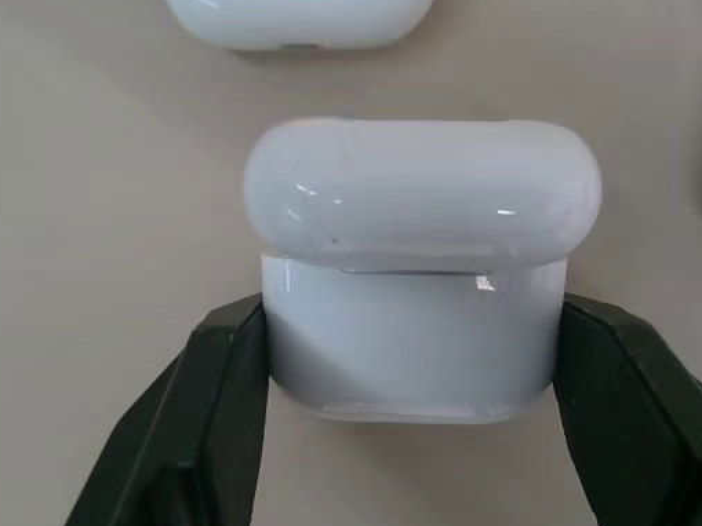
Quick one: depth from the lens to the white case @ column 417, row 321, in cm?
8.2 centimeters.
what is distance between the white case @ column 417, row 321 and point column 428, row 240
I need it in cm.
1.6 centimeters.
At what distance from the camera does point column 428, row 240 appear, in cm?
7.1 centimeters.
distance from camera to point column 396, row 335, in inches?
3.3 inches.
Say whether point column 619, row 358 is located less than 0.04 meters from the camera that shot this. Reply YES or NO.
NO.
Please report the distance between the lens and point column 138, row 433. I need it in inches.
2.5 inches.
